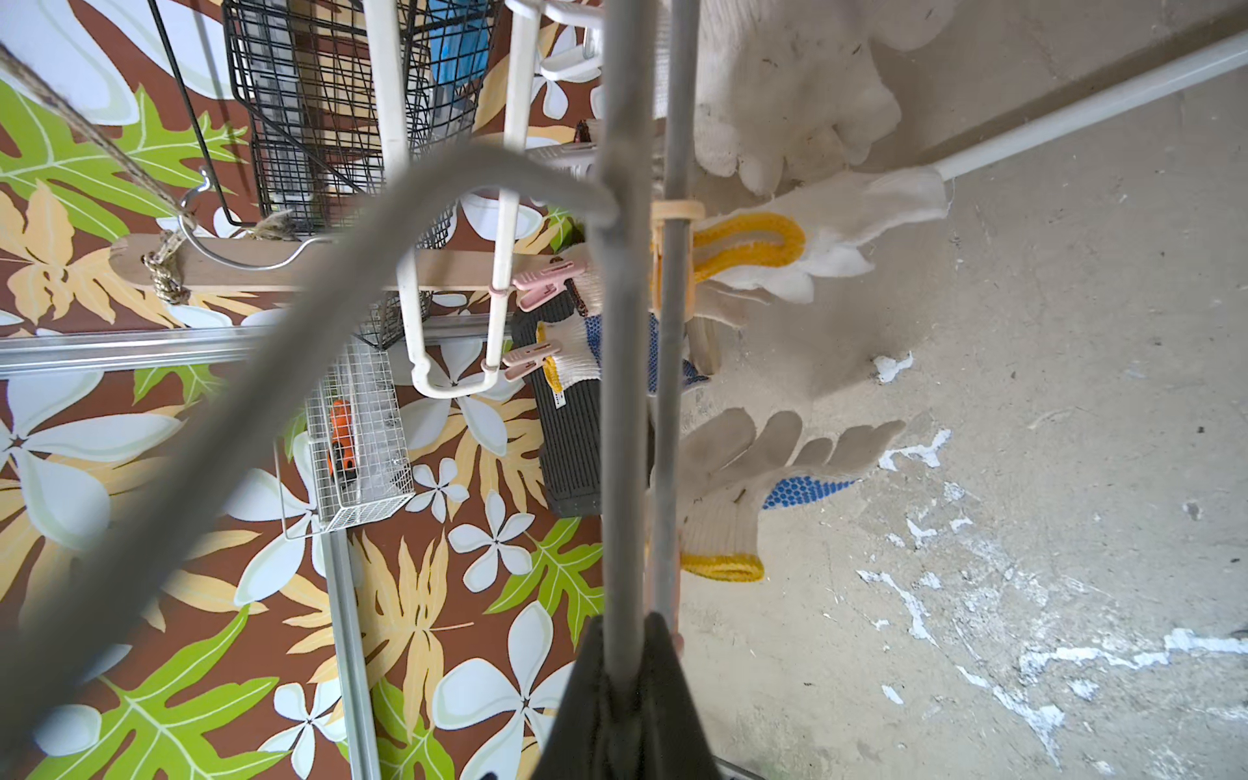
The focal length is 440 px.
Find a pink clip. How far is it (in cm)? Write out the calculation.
Position in the image: (522, 361)
Edge pixels: (507, 368), (559, 344)
Size in pixels = √((559 − 507)² + (368 − 344)²) = 57 px
Actual size ≈ 5.4 cm
Distance = focal length × actual size ÷ size in pixels = 440 × 5.4 ÷ 57 = 41.7 cm
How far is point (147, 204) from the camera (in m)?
0.428
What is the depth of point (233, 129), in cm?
38.9
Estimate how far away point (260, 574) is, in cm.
58.5
